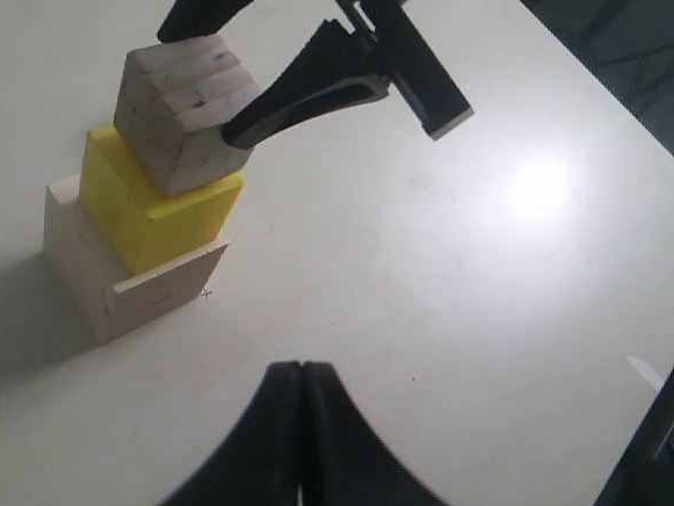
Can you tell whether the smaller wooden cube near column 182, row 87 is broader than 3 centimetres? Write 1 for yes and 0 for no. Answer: 1
